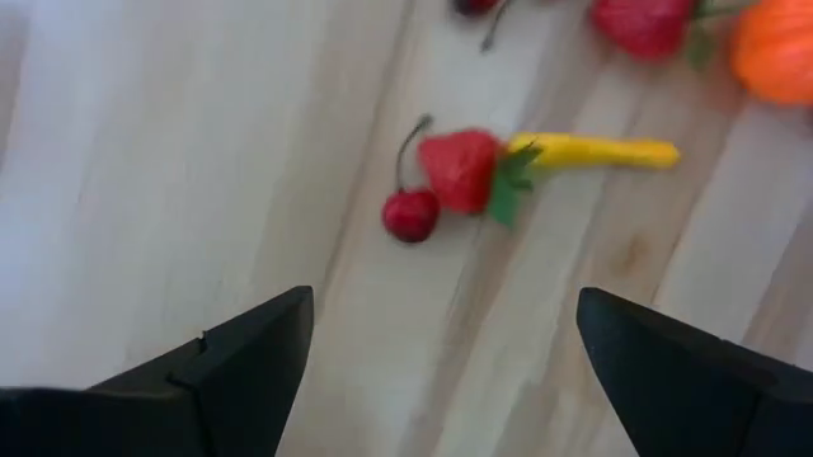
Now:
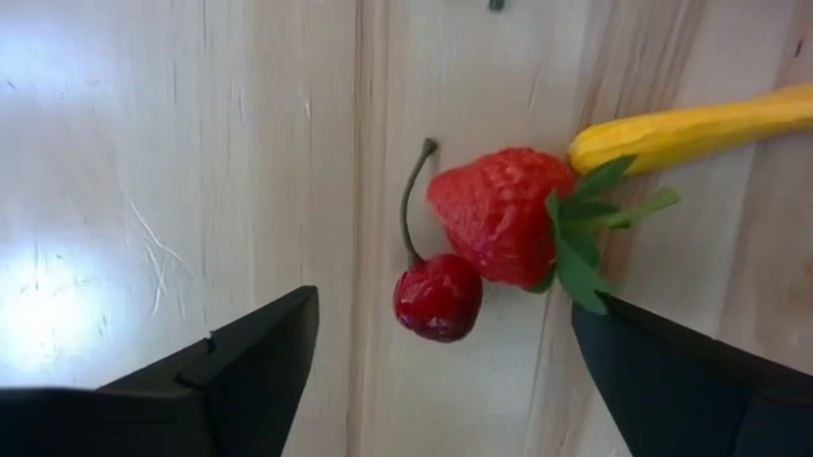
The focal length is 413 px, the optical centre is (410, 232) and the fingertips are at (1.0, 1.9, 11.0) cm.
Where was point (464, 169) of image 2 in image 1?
[444, 138]
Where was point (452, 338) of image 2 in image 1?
[413, 242]
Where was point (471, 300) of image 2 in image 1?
[431, 220]
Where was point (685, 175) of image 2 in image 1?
[567, 177]
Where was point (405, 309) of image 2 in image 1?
[388, 217]
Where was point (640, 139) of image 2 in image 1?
[547, 144]
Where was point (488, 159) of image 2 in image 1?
[461, 134]
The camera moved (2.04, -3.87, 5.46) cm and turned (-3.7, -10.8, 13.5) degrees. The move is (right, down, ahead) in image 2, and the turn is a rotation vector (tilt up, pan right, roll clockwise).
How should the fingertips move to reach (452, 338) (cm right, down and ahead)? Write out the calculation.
In image 1: (413, 242)
Lens distortion: small
Corrected for the turn = (413, 242) rotated by (3.7, 10.8, -13.5) degrees = (490, 205)
Shift in y = 205 - 338 = -133 px
Pixels from centre = 205 - 232 = -27 px
Depth = (focal length * move down - pixels from centre * move ahead) / shift = (413 * (-3.87) - (-27) * 5.46) / (-133) = (-1598.31 - (-147.42)) / (-133) = -1450.89 / (-133) = 10.9 cm
Right of the camera = (x - centre x) * depth / focal length = (452 - 410) * 10.9 / 413 = 1.1 cm
Down from the camera = (y - centre y) * depth / focal length = (338 - 232) * 10.9 / 413 = 2.8 cm
Offset = (right, down, depth) - fingertips = (1.1, 2.8, 10.9) - (1.0, 1.9, 11.0) = (0.1, 0.9, -0.1) cm
Between the fingers? yes
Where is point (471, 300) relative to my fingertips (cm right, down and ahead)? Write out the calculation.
In image 1: (431, 220)
Lens distortion: small
Corrected for the turn = (431, 220) rotated by (3.7, 10.8, -13.5) degrees = (504, 179)
Shift in y = 179 - 300 = -121 px
Pixels from centre = 179 - 232 = -53 px
Depth = (focal length * move down - pixels from centre * move ahead) / shift = (413 * (-3.87) - (-53) * 5.46) / (-121) = (-1598.31 - (-289.38)) / (-121) = -1308.93 / (-121) = 10.8 cm
Right of the camera = (x - centre x) * depth / focal length = (471 - 410) * 10.8 / 413 = 1.6 cm
Down from the camera = (y - centre y) * depth / focal length = (300 - 232) * 10.8 / 413 = 1.8 cm
Offset = (right, down, depth) - fingertips = (1.6, 1.8, 10.8) - (1.0, 1.9, 11.0) = (0.6, -0.1, -0.2) cm
Between the fingers? yes
